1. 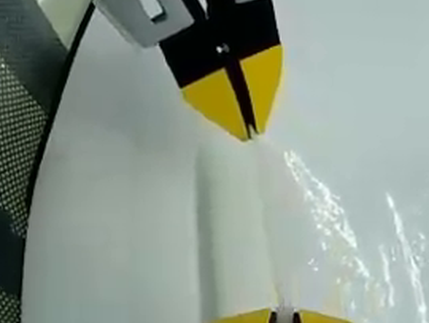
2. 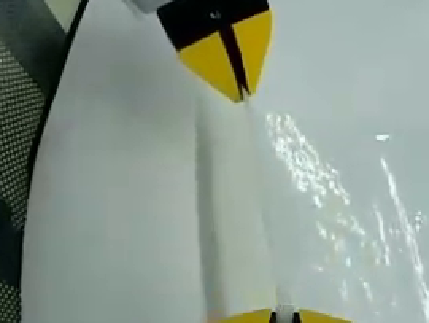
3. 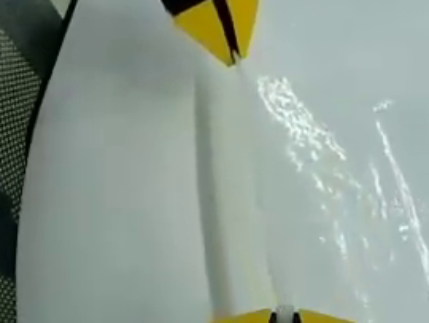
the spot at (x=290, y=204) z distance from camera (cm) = 18.4
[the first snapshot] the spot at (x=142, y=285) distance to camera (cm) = 16.1
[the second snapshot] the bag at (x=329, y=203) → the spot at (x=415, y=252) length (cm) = 7.2
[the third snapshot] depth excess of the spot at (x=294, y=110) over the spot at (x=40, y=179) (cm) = 5.3
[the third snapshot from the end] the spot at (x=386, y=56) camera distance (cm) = 31.0
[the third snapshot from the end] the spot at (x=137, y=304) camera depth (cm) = 15.5
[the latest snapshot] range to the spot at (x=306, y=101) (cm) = 22.4
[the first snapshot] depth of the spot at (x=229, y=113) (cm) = 15.9
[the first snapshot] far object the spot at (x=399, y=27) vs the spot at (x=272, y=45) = spot at (x=399, y=27)
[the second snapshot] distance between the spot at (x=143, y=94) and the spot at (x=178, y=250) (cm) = 10.2
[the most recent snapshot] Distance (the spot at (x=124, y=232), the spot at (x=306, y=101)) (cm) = 14.8
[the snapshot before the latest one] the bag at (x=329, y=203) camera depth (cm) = 19.8
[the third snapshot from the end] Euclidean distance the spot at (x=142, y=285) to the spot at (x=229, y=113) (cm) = 9.7
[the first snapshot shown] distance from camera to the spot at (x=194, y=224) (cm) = 18.2
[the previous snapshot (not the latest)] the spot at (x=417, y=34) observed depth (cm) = 33.5
